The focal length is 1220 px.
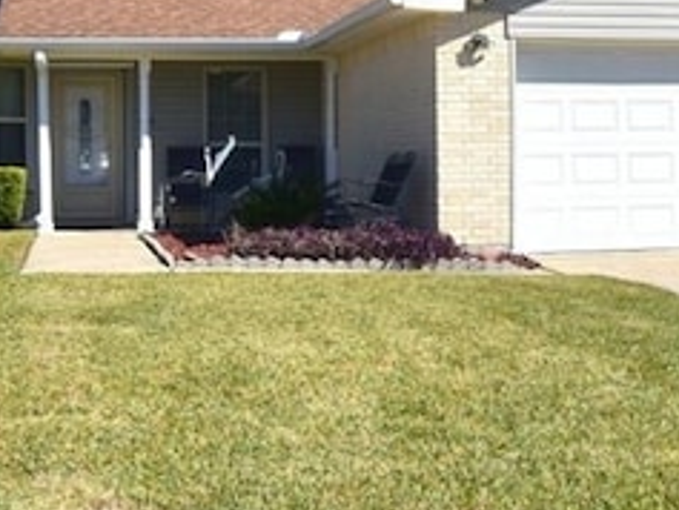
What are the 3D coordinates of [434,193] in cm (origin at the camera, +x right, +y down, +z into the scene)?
(96, -63, 1236)

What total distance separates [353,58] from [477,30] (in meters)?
4.12

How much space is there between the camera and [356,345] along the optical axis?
7173 mm

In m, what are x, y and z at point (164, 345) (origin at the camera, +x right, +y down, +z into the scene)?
(-1.01, 0.51, 7.20)

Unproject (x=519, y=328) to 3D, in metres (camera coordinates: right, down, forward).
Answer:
(1.14, 0.46, 7.77)

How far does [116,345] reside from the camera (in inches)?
284

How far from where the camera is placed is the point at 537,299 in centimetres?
900

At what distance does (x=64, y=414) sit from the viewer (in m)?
5.67

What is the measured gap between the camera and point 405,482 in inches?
182

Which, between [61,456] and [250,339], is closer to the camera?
[61,456]

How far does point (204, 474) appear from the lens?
4759 millimetres

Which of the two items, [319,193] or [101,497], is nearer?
[101,497]

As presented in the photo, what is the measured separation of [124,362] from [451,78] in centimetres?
623

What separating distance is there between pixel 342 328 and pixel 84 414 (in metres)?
2.38

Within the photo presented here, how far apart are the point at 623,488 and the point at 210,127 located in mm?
13245

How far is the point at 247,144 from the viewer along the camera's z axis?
56.7ft

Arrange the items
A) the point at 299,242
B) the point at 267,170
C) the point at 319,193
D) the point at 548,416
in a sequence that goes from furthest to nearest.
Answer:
the point at 267,170
the point at 319,193
the point at 299,242
the point at 548,416

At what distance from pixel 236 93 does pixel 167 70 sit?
101 cm

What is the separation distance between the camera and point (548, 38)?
12.3 m

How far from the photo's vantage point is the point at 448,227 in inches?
482

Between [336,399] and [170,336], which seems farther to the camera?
[170,336]

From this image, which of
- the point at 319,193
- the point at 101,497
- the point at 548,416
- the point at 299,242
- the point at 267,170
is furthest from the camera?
the point at 267,170

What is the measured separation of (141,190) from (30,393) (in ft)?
32.9
